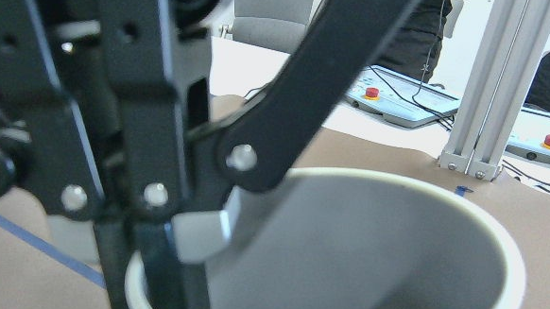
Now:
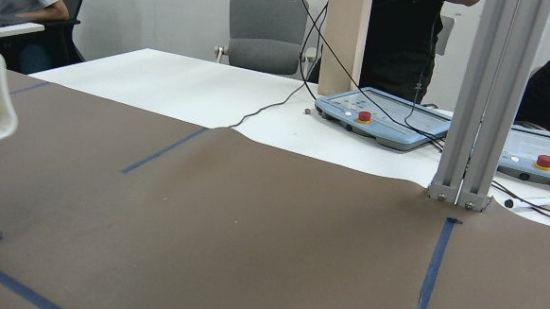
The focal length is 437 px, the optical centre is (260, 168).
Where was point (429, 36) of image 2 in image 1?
[438, 17]
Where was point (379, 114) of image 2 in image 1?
[386, 91]
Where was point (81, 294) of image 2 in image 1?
hidden
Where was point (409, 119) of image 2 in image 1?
[417, 97]
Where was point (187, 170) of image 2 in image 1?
hidden
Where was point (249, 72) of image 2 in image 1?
[254, 47]
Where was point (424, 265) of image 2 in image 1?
hidden
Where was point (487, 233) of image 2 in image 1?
[497, 202]
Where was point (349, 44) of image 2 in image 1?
hidden
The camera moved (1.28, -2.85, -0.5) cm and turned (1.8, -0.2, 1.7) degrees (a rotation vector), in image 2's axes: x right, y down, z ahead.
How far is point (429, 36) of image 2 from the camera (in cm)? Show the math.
Match in image 1: (438, 17)
Lens distortion: small
With the camera's turn undone = (438, 17) rotated by (-1.8, 0.2, -1.7) degrees = (434, 27)
Parallax in y = 27 − 36 = -9 px, too small to triangulate
Estimated depth ≈ 144.7 cm
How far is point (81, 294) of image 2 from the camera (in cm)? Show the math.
Match in image 1: hidden, so can't triangulate
Estimated depth ≈ 38.9 cm
